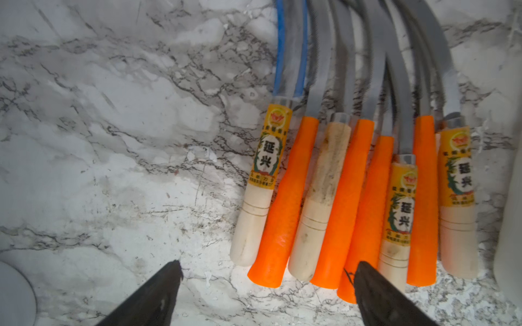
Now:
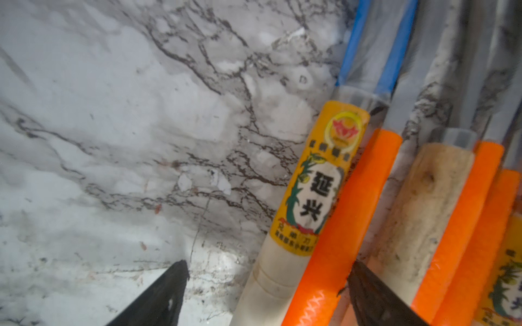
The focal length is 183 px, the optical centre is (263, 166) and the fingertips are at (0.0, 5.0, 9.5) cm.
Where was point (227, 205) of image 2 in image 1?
[215, 168]
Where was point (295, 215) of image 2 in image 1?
[257, 165]
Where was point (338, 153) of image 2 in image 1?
[274, 129]
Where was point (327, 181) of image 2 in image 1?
[271, 144]
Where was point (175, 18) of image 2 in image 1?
[184, 70]
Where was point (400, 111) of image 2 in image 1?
[313, 106]
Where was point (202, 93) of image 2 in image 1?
[198, 106]
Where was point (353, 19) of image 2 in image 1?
[276, 61]
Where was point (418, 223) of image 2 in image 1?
[322, 167]
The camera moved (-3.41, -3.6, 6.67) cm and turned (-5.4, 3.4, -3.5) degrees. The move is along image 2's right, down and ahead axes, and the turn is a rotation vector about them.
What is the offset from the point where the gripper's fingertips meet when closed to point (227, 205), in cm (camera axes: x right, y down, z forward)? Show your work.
Match in image 1: (215, 168)
Lens distortion: small
Without the rotation = (215, 168) rotated by (5.4, -3.4, 3.5) degrees = (203, 147)
Parallax in y = 147 - 205 = -58 px
Pixels from centre = 147 - 166 = -19 px
Depth = (focal length * move down - pixels from centre * move ahead) / parallax = (183 * (-3.6) - (-19) * 6.67) / (-58) = (-658.8 - (-126.73)) / (-58) = -532.07 / (-58) = 9.2 cm
Right of the camera ~ -1.8 cm
Down from the camera ~ 1.8 cm
From the fingertips = (right, down, depth) - fingertips = (-1.8, 1.8, 9.2) - (0.0, 5.0, 9.5) = (-1.8, -3.2, -0.3) cm
Between the fingers? no
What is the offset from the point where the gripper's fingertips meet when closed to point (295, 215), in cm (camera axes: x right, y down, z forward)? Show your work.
Match in image 1: (257, 165)
Lens distortion: small
Without the rotation = (257, 165) rotated by (5.4, -3.4, 3.5) degrees = (247, 147)
Parallax in y = 147 - 215 = -68 px
Pixels from centre = 147 - 166 = -19 px
Depth = (focal length * move down - pixels from centre * move ahead) / parallax = (183 * (-3.6) - (-19) * 6.67) / (-68) = (-658.8 - (-126.73)) / (-68) = -532.07 / (-68) = 7.8 cm
Right of the camera = (x - centre x) * depth / focal length = (295 - 263) * 7.8 / 183 = 1.4 cm
Down from the camera = (y - centre y) * depth / focal length = (215 - 166) * 7.8 / 183 = 2.1 cm
From the fingertips = (right, down, depth) - fingertips = (1.4, 2.1, 7.8) - (0.0, 5.0, 9.5) = (1.4, -2.9, -1.7) cm
Between the fingers? no
